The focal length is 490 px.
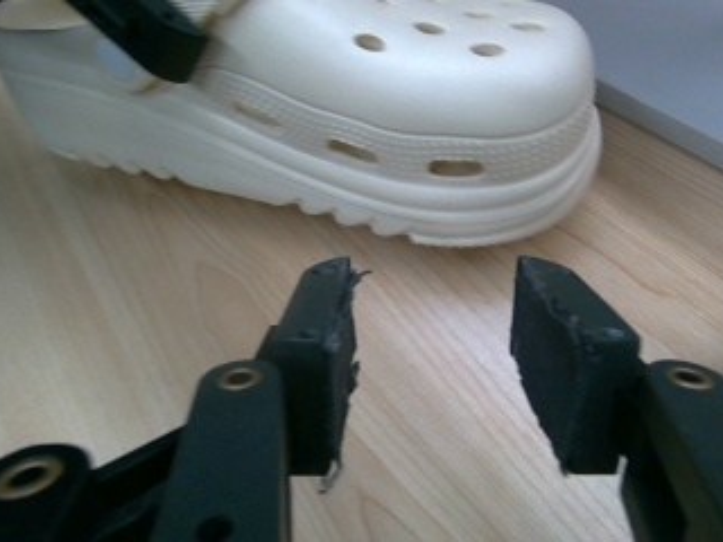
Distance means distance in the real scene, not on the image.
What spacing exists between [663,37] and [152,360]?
0.272 meters

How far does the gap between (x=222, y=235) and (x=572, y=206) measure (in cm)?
15.6

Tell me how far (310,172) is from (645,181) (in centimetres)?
13.7

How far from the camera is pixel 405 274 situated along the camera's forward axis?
203 millimetres

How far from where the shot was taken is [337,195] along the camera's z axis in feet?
0.596

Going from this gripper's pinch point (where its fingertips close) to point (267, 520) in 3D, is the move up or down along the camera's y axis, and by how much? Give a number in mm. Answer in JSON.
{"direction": "down", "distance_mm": 18}

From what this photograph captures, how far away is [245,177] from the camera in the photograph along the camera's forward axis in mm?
195

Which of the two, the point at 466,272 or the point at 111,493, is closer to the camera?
the point at 111,493

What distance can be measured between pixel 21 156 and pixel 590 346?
344 millimetres

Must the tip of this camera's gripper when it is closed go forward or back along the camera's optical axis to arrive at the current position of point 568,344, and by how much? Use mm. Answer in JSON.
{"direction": "back", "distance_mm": 37}

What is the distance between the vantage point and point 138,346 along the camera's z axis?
0.218m

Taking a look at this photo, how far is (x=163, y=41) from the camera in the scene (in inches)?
6.00

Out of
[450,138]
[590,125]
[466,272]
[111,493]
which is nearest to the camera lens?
[111,493]

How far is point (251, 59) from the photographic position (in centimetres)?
16.0

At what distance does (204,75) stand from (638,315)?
6.88 inches

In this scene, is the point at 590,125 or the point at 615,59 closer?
the point at 590,125

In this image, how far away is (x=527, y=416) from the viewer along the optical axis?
164 millimetres

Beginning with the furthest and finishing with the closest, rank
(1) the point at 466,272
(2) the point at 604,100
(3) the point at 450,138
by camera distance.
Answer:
1. (2) the point at 604,100
2. (1) the point at 466,272
3. (3) the point at 450,138

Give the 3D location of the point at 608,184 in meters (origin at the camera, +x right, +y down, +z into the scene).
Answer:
(0.104, -0.037, 0.200)

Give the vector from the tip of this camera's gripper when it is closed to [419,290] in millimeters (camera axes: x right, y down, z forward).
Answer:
(7, 1, 86)

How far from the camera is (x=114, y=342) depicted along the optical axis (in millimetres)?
222

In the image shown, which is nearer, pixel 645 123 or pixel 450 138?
pixel 450 138

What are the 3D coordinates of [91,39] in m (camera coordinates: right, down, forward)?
(-0.097, -0.084, 0.183)

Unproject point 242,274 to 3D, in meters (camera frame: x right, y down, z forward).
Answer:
(-0.052, 0.001, 0.223)

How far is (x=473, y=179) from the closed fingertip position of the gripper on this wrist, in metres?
0.067

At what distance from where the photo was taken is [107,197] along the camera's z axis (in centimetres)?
27.0

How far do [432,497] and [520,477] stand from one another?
0.096 ft
